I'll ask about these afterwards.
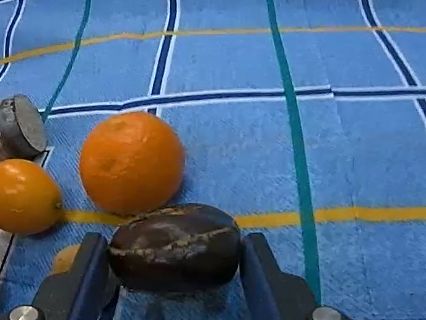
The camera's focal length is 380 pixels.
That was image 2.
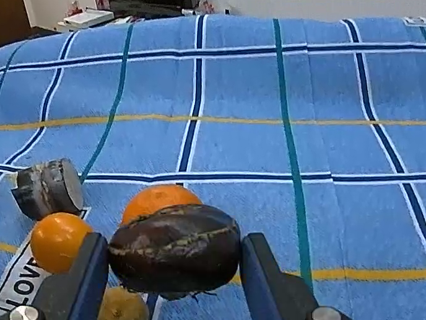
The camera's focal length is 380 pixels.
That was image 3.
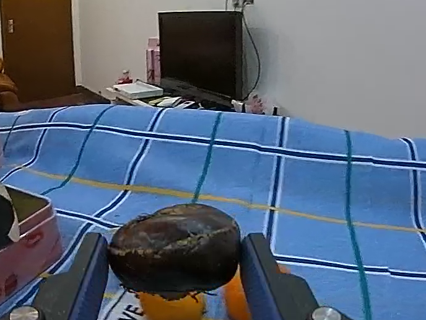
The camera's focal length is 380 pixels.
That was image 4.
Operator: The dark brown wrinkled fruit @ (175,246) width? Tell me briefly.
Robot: Maybe 0.028 m.
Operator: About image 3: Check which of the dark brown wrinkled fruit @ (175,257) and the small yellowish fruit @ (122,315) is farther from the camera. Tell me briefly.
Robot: The small yellowish fruit, by depth.
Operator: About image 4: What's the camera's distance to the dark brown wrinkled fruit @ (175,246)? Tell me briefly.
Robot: Depth: 0.106 m.
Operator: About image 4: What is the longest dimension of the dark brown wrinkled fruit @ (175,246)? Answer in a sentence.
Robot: I'd put the dark brown wrinkled fruit @ (175,246) at 0.041 m.
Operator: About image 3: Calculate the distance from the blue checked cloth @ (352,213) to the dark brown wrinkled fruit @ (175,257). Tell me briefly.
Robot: Somewhere around 0.144 m.
